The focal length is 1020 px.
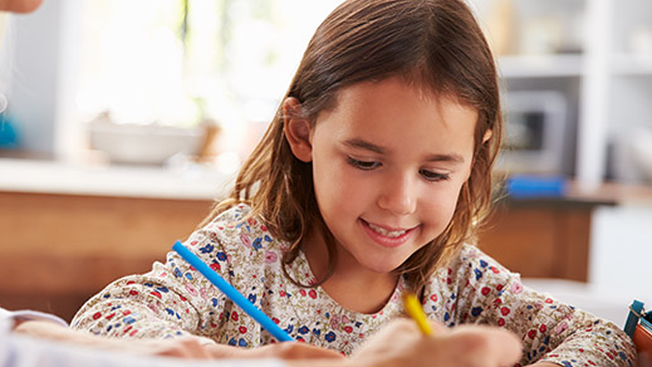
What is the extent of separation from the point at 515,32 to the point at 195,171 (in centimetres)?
279

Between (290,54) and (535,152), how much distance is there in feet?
4.92

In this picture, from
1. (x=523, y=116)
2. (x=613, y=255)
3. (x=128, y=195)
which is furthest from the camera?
(x=523, y=116)

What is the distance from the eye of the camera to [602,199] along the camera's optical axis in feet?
8.83

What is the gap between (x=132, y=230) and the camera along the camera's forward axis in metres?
2.54

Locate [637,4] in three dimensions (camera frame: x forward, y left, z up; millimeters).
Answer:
(4585, -1375, 791)

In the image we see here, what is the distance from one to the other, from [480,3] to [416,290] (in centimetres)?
416

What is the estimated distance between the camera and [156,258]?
8.32ft

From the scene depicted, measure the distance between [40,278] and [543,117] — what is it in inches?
118

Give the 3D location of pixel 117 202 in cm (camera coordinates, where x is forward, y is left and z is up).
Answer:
(252, 52, -5)

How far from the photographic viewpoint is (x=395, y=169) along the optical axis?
1.08m

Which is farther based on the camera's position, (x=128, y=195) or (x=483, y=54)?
(x=128, y=195)

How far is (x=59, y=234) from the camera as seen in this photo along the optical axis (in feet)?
8.23

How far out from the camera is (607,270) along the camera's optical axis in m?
4.25

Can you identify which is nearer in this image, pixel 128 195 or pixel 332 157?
pixel 332 157

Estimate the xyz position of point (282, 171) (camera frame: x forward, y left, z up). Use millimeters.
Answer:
(1268, 55, 15)

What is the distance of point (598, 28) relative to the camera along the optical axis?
456cm

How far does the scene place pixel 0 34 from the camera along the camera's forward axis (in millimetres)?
1051

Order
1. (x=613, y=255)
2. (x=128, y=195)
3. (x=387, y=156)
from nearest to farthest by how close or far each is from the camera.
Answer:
(x=387, y=156) < (x=128, y=195) < (x=613, y=255)

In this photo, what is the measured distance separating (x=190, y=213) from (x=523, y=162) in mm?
2705

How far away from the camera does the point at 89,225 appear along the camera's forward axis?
2.52 metres

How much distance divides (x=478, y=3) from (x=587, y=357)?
439 cm
